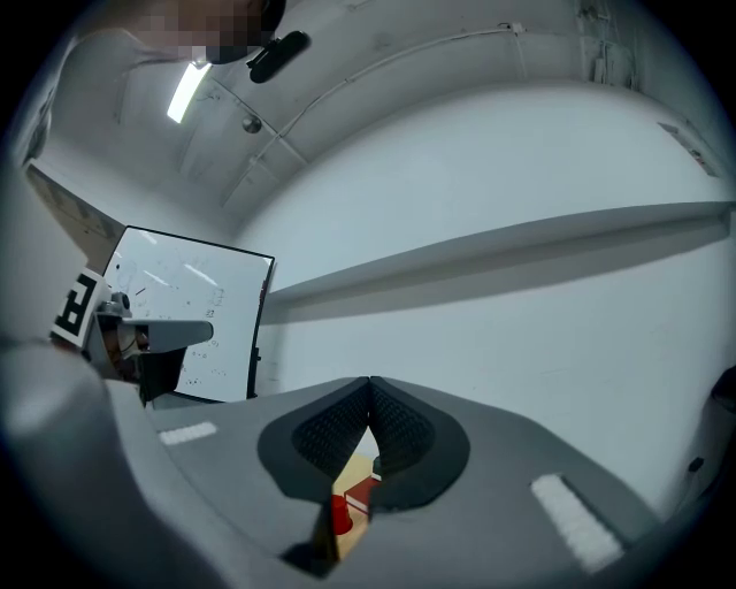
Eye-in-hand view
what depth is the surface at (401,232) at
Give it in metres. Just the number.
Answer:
0.598
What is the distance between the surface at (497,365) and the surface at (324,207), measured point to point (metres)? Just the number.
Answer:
1.116
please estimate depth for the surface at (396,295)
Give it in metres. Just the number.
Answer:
0.711
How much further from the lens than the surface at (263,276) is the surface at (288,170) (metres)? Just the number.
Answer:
0.723
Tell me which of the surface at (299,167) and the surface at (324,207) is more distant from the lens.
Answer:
surface at (299,167)
